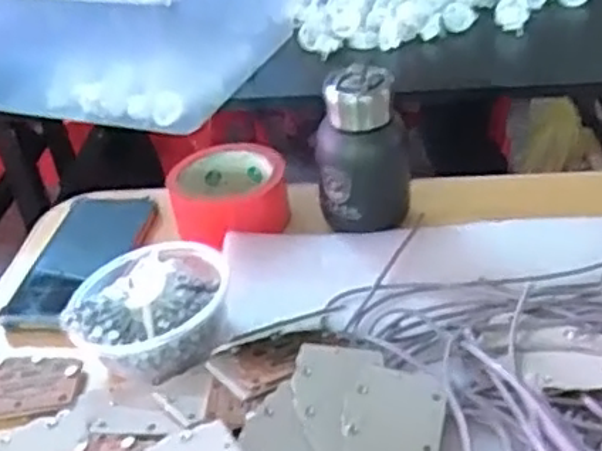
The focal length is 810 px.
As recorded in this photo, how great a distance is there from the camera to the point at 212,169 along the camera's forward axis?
70.9 cm

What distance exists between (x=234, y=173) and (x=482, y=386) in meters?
0.317

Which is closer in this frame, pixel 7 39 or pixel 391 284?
pixel 391 284

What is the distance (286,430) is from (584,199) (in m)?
0.328

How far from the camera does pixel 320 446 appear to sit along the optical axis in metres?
0.440

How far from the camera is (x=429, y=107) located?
4.479ft

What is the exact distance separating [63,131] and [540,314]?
100.0 centimetres

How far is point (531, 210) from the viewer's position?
0.638 meters

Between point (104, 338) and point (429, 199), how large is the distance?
0.289m

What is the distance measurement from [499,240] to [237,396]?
239mm

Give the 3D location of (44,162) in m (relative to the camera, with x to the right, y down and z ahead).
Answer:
(-0.415, -0.102, 1.298)

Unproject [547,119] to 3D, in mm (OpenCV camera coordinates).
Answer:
(339, -146, 1117)

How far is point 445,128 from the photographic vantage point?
136.4cm

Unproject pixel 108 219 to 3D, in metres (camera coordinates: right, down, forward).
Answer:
(-0.169, -0.006, 0.705)

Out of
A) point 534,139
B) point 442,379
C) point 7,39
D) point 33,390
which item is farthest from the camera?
point 534,139

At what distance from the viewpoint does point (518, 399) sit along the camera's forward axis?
46.6cm

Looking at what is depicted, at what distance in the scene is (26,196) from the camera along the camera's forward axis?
3.341 ft

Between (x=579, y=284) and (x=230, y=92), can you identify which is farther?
(x=230, y=92)

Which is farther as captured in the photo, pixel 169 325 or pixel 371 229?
pixel 371 229

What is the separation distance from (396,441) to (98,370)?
0.739 ft

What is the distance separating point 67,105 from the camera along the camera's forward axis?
82.7 centimetres

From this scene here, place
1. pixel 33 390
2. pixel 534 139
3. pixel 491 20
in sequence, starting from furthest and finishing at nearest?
pixel 534 139 → pixel 491 20 → pixel 33 390

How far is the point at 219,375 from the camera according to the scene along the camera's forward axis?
1.646 ft
